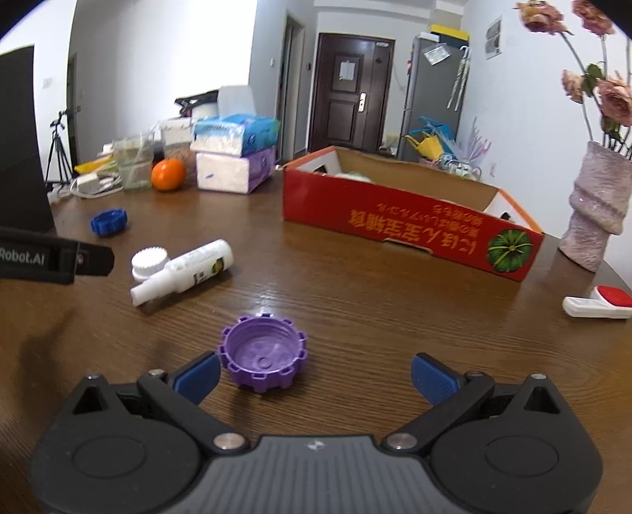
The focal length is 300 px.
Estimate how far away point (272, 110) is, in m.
2.89
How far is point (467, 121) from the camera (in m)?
2.04
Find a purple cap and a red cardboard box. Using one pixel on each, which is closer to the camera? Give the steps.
Purple cap: pixel (262, 358), depth ≈ 17.6 cm
Red cardboard box: pixel (410, 221), depth ≈ 31.8 cm
Compare the depths: 17.6 < 31.8
Answer: purple cap
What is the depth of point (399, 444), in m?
0.06
